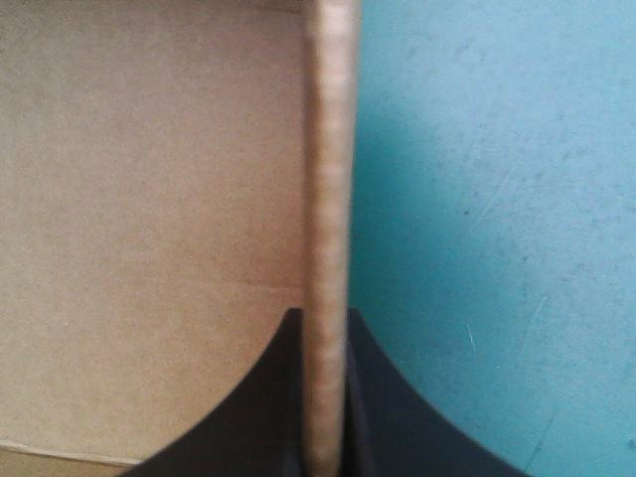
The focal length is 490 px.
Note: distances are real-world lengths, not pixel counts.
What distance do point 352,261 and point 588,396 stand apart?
0.385ft

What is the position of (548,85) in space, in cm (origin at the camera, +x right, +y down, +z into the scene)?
(10.1, -5.7, 21.7)

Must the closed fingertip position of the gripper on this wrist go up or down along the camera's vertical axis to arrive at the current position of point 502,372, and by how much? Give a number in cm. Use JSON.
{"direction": "down", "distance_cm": 3.9}

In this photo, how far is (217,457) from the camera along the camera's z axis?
62 mm

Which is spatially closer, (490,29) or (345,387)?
(345,387)

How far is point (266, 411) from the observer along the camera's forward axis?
7.5cm

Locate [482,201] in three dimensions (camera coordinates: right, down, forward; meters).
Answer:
(0.076, -0.006, 0.225)

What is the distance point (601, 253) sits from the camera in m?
0.21

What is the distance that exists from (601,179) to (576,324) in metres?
0.06

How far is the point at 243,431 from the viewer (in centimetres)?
6.9

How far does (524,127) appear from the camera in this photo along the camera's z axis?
0.722 feet

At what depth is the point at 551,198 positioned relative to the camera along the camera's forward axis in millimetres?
218

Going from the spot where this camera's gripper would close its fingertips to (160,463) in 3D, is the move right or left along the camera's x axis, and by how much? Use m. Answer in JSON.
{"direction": "left", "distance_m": 0.021}

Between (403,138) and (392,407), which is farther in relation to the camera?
(403,138)

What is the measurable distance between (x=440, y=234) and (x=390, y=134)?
0.05 m

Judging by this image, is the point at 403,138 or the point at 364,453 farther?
the point at 403,138

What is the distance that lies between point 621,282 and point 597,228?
2.5 centimetres

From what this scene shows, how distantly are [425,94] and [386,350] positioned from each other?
123mm

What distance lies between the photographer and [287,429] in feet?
0.23

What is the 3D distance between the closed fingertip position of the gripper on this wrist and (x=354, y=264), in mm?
120

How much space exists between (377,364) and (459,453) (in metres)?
0.03

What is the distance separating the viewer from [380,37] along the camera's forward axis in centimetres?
23.6

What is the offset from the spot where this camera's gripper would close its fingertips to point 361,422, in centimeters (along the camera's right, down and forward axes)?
(0.5, -0.1, -4.9)

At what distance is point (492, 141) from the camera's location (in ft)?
0.73

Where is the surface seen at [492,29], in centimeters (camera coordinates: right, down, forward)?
(7.9, -8.4, 22.3)
